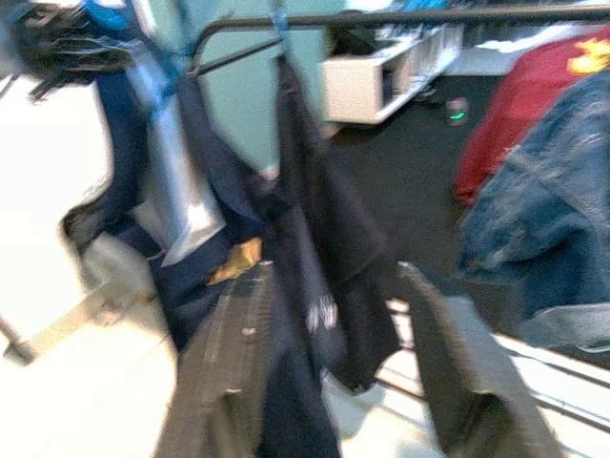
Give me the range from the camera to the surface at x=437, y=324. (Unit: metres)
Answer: That's 0.084 metres.
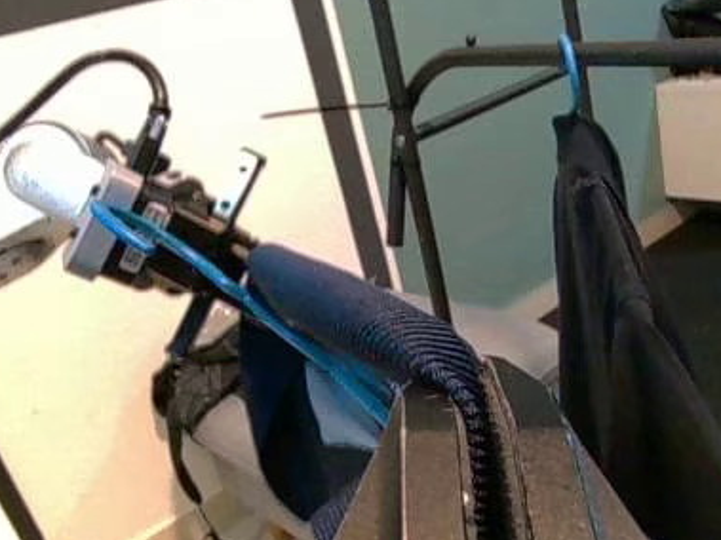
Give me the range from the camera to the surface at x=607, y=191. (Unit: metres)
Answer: That's 0.520 metres.
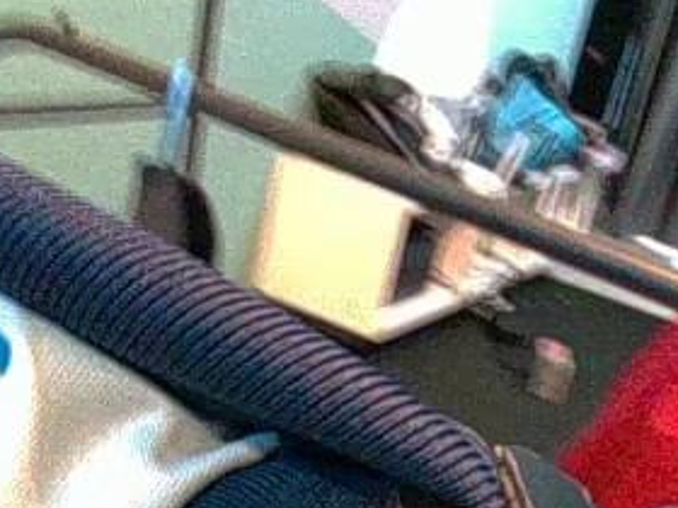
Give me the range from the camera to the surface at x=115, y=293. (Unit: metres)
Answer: That's 0.104 metres.
